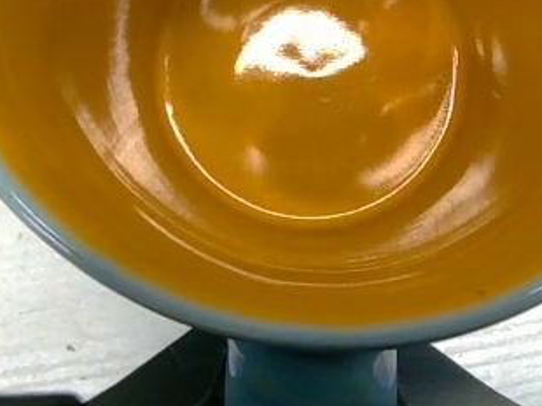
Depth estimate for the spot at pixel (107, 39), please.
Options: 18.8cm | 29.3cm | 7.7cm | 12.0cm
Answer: 12.0cm
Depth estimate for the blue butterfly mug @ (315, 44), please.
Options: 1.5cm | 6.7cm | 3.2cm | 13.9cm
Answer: 13.9cm
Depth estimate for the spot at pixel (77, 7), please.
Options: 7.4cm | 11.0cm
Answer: 11.0cm
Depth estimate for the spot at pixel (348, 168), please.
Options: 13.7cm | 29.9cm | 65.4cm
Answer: 13.7cm
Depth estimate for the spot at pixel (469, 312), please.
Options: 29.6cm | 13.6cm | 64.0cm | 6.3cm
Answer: 6.3cm
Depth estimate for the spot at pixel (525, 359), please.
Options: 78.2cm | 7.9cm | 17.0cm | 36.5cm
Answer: 17.0cm
